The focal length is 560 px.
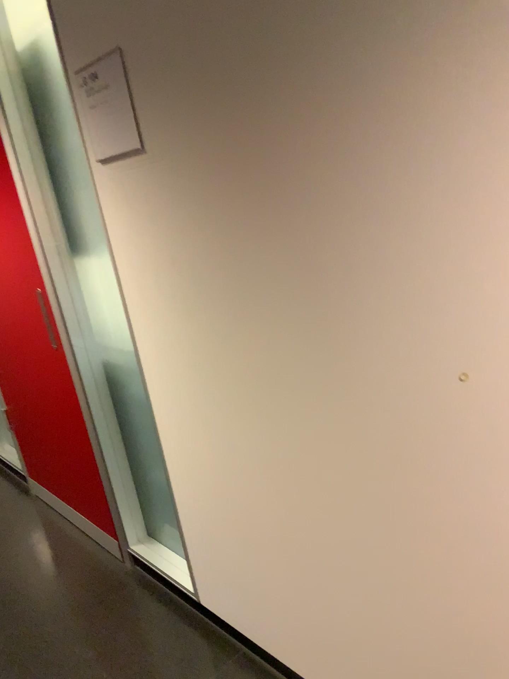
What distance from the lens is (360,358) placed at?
1.00 m

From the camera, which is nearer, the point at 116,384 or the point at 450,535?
the point at 450,535

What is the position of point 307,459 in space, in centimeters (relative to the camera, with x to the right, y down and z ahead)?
(12, 27, 121)

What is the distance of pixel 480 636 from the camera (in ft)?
3.30

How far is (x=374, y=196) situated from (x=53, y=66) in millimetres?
1314

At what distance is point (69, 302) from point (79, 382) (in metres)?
0.30

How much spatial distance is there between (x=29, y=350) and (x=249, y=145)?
5.79 ft

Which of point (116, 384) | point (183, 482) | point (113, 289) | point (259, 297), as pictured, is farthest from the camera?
point (116, 384)

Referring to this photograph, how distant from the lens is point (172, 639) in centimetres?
185

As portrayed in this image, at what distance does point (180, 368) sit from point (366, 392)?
2.05 ft

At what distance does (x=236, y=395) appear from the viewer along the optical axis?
133 cm

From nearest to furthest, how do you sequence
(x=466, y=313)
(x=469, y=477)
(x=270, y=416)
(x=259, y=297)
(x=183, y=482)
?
(x=466, y=313) → (x=469, y=477) → (x=259, y=297) → (x=270, y=416) → (x=183, y=482)

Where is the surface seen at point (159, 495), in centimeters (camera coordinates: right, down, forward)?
(-35, 61, 210)

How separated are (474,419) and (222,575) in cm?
112

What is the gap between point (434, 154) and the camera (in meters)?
0.78

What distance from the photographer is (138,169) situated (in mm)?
1343

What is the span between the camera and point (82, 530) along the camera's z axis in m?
2.51

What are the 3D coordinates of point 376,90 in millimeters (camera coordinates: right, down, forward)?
(178, -349, 813)

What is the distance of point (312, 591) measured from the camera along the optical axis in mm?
1361

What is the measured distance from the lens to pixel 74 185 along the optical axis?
72.2 inches

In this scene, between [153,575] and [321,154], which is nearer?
[321,154]

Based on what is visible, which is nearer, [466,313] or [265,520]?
[466,313]

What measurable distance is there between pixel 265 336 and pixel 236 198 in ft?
0.94
